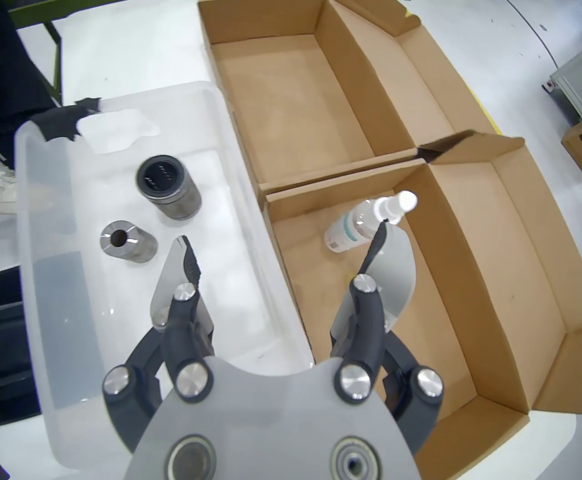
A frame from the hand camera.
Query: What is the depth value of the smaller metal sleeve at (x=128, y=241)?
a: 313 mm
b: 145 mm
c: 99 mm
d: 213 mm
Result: d
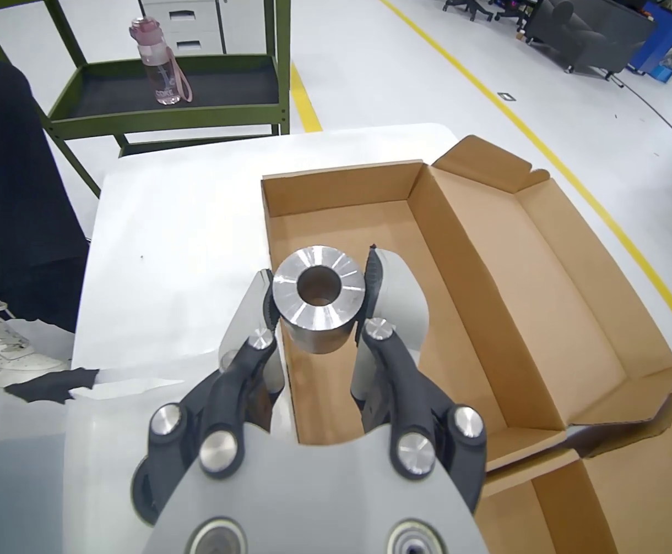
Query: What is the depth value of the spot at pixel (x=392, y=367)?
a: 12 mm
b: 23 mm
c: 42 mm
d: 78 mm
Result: d
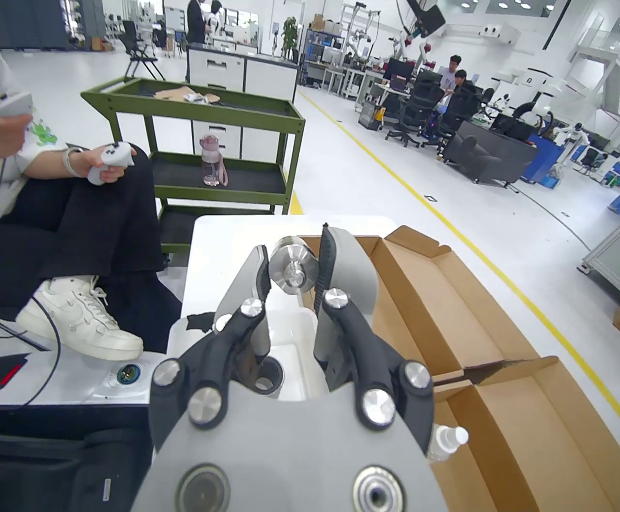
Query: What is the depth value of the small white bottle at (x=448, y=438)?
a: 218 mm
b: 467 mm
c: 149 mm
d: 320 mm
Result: a
